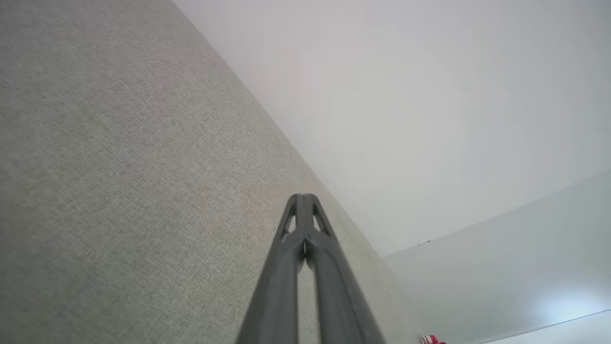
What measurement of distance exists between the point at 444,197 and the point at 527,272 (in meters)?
0.592

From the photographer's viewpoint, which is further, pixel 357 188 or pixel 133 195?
pixel 357 188

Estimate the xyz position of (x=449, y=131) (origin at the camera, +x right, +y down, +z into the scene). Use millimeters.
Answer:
(379, -82, 605)

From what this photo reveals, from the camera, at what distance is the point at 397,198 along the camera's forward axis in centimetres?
73.6

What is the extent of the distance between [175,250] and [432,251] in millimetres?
936

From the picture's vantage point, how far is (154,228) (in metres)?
0.168

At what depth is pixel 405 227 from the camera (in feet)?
2.631

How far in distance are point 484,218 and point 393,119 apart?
499 mm

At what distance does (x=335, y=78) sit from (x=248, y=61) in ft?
0.676

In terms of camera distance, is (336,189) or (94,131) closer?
(94,131)

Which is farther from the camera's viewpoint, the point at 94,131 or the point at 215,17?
the point at 215,17

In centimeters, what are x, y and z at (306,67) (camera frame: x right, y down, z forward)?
(0.8, -22.2, 54.8)

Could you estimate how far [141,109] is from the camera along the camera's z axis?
8.19 inches

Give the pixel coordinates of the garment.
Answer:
(432, 340)

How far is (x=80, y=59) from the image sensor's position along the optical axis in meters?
0.186

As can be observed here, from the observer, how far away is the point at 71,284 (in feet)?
0.401

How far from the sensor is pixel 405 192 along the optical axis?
72.3cm

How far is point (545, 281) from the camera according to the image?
3.018 ft
